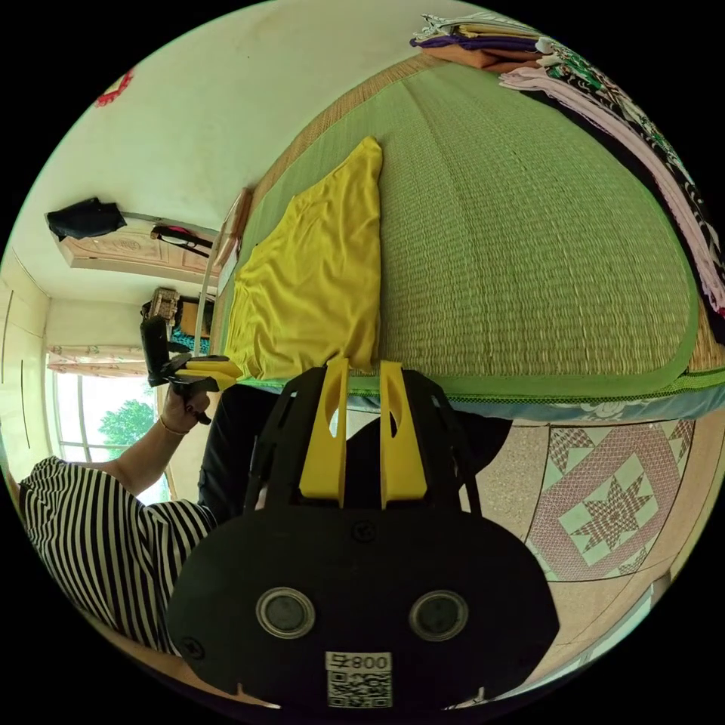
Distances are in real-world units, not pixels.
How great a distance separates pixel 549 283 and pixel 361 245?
26.1 centimetres

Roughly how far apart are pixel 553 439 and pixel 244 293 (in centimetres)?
134.1

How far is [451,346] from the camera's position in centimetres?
22.2

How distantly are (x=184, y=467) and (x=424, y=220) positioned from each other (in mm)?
4334

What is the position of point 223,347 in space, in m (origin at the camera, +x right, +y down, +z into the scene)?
(-0.707, -0.105, 0.912)

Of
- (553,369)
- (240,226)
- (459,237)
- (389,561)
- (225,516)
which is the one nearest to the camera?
(389,561)

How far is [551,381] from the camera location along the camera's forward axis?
15.1 centimetres

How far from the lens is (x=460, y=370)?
213mm

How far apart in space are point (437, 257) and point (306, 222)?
0.352m

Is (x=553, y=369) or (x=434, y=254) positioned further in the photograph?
(x=434, y=254)

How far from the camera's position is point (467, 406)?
8.20 inches

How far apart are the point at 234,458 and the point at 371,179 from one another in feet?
2.450

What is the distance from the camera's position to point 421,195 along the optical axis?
255 mm

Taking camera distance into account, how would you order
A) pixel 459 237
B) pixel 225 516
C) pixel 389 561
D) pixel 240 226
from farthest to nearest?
1. pixel 240 226
2. pixel 225 516
3. pixel 459 237
4. pixel 389 561

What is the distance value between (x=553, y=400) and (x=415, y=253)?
0.785ft

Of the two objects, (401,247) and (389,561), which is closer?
(389,561)

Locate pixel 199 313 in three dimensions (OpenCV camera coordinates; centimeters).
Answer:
(-117.7, -39.2, 120.0)

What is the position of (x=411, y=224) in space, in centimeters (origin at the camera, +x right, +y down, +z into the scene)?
(6.3, -20.9, 26.5)

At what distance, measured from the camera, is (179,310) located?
87.41 inches

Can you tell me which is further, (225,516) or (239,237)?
(239,237)

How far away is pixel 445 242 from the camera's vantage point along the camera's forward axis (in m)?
0.230

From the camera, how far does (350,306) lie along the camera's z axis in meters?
0.286

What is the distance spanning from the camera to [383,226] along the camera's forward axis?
301mm
